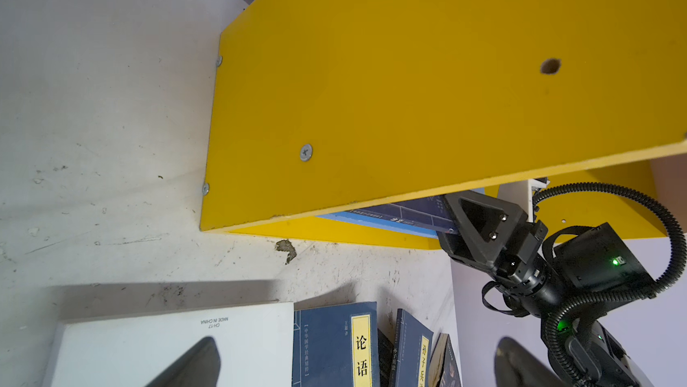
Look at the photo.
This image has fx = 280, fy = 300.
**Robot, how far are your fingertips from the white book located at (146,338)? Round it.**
18cm

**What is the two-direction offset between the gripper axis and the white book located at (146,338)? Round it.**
14cm left, 8cm down

